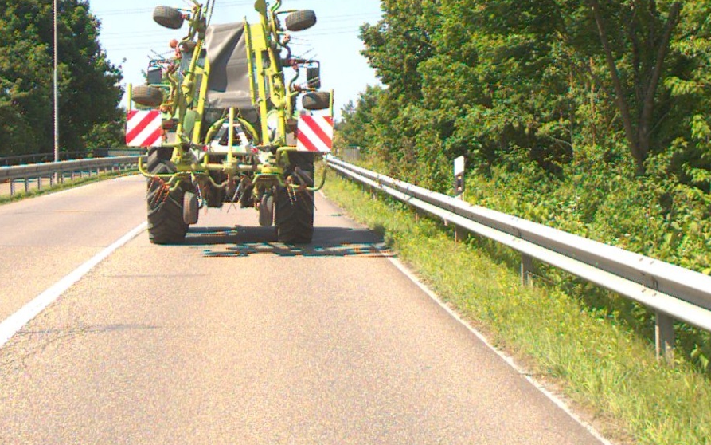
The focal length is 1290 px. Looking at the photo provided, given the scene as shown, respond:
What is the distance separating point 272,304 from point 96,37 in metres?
58.8

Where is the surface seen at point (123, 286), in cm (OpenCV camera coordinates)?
(-231, 62, 1275)

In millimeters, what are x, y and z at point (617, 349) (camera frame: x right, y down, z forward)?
(1587, 731, 8047)

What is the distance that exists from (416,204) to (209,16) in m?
4.92

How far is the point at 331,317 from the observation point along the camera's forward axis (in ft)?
35.4

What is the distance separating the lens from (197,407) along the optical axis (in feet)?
23.4

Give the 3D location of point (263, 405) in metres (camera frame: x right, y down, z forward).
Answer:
(-0.52, 0.97, 7.26)

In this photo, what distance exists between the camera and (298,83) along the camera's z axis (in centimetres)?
1584

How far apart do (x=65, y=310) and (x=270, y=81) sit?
559 centimetres

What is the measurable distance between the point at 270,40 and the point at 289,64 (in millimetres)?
3705

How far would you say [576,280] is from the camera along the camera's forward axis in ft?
35.5

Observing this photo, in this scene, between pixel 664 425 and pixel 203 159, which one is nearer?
pixel 664 425

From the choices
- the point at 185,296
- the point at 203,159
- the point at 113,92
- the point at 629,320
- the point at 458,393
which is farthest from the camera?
the point at 113,92

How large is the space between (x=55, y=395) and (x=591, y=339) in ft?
11.2

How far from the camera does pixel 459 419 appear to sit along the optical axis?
7111 mm

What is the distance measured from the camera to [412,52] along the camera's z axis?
1773 inches

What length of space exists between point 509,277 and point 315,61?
8.47 meters

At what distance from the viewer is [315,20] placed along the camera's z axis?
52.5 feet

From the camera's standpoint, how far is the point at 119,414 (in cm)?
702

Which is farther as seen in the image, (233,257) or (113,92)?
(113,92)

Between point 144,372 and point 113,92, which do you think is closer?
point 144,372

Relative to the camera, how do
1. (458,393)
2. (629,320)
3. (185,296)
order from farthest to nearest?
1. (185,296)
2. (629,320)
3. (458,393)

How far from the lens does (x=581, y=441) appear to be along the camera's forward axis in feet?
21.9
